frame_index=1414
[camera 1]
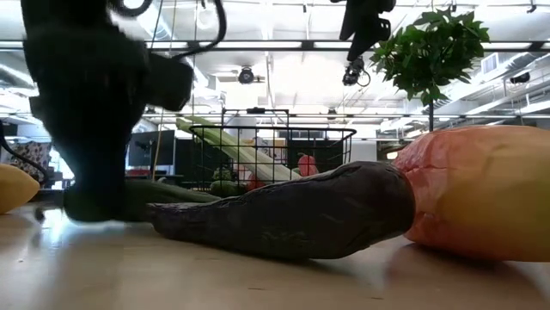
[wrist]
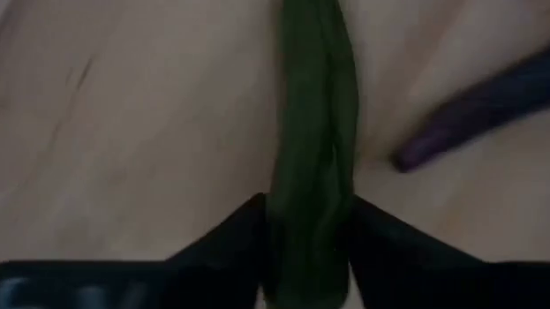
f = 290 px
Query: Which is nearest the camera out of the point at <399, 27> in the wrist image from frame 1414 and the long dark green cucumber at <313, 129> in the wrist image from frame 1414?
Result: The long dark green cucumber at <313, 129> in the wrist image from frame 1414.
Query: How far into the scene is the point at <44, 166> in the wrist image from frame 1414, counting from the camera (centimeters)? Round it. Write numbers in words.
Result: Eleven centimetres.
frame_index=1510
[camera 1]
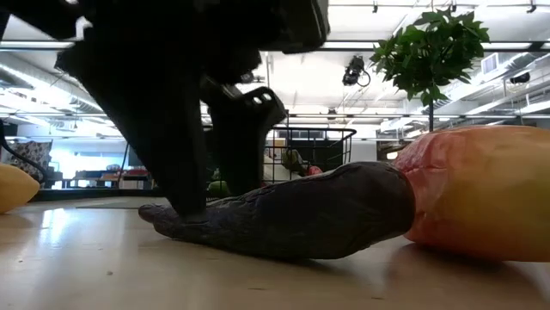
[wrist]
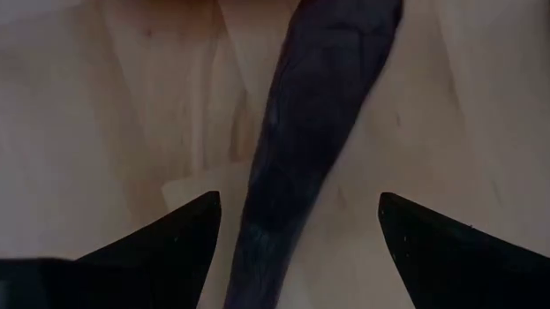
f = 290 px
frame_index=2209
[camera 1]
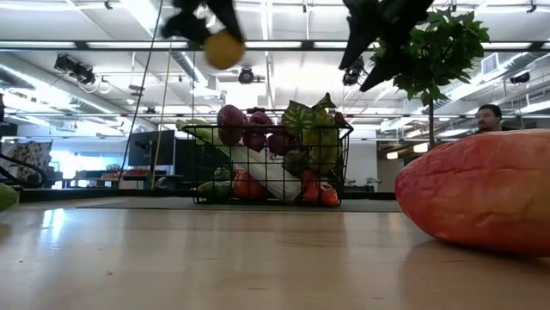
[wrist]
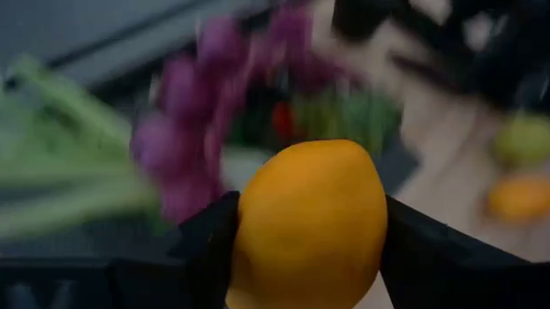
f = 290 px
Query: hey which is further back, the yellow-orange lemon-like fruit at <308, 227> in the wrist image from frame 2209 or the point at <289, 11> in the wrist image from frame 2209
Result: The point at <289, 11> in the wrist image from frame 2209.
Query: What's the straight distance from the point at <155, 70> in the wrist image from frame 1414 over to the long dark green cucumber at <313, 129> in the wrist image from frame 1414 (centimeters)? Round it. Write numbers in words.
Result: Seven centimetres.
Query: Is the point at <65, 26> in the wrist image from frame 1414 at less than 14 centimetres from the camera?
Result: Yes.
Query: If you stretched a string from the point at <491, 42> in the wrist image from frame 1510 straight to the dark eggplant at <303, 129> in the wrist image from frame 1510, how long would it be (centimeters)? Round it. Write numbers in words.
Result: Ten centimetres.
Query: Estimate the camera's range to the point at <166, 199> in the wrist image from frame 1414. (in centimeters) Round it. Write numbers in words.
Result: Twelve centimetres.
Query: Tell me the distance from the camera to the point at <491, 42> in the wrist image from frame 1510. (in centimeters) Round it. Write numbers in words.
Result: Thirteen centimetres.
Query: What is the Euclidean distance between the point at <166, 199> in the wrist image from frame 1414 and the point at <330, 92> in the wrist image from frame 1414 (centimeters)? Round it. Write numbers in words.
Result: Eight centimetres.
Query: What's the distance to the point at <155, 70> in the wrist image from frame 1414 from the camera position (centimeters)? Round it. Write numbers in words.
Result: Eleven centimetres.
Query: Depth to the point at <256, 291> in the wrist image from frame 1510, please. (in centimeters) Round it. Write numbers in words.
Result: Twelve centimetres.
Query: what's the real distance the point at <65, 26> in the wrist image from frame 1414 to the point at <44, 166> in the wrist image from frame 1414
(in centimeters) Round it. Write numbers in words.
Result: Five centimetres.
